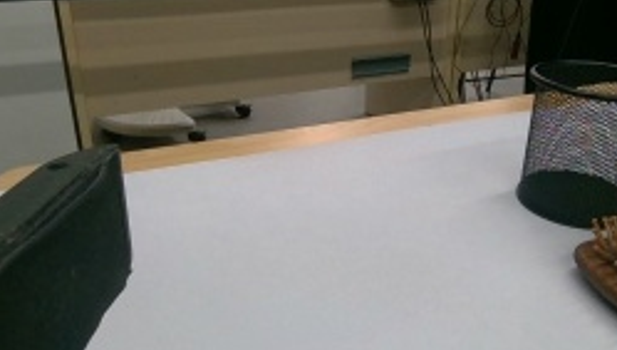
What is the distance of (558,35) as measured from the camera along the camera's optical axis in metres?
1.508

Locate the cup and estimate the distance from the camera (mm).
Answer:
(590, 137), 346 mm

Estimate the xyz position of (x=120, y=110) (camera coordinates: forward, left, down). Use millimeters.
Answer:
(1469, 512, -177)

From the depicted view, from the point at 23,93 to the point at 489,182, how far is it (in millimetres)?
1247

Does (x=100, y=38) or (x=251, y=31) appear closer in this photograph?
(x=100, y=38)

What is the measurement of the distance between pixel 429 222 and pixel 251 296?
142mm

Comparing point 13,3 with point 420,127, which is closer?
point 420,127

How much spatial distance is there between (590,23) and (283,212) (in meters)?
1.391

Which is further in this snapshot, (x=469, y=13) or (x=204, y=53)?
(x=469, y=13)

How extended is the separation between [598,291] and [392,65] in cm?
146.6

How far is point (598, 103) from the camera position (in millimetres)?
334

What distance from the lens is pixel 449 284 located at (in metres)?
0.319

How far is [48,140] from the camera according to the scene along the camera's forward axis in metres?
1.398

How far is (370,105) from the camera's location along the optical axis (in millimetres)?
2337

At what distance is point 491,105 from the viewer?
0.671m

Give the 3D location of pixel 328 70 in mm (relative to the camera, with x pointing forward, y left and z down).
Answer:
(1643, -62, -323)

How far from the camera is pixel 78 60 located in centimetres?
137.4

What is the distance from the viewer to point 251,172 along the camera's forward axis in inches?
18.02
